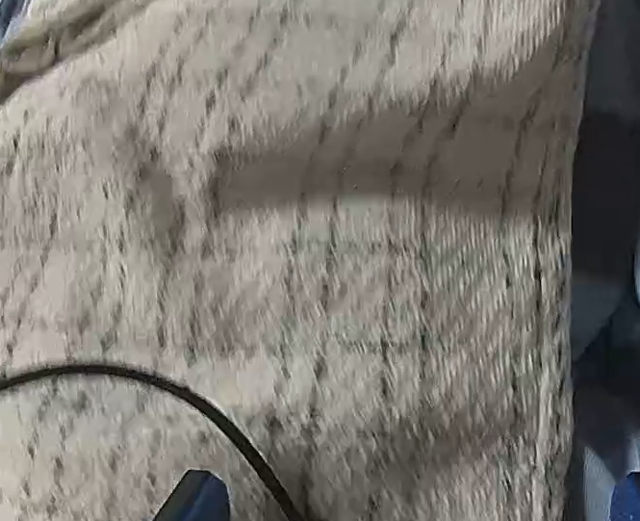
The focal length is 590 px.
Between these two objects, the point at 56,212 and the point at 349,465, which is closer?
the point at 349,465

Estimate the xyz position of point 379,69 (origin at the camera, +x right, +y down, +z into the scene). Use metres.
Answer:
(0.019, -0.065, 0.193)

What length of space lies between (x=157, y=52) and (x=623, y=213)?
203 millimetres

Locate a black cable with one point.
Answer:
[113,371]

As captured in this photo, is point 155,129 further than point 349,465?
Yes

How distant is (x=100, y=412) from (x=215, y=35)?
0.476ft

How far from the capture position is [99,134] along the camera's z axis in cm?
21.9

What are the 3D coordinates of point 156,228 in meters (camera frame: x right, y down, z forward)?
(-0.058, -0.012, 0.201)

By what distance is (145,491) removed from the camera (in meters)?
0.164

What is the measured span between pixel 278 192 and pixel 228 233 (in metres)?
0.021

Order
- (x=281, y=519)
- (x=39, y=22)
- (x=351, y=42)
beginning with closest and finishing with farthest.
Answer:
(x=281, y=519)
(x=351, y=42)
(x=39, y=22)

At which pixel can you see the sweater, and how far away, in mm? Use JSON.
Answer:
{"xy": [275, 247], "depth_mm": 189}

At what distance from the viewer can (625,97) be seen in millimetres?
233

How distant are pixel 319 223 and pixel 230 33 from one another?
3.54 inches

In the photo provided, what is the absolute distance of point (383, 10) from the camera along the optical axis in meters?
0.202

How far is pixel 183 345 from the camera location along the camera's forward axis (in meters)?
0.182

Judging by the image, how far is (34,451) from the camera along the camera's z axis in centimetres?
17.9

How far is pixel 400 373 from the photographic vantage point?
0.169m

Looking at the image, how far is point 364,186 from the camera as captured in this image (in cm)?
19.2
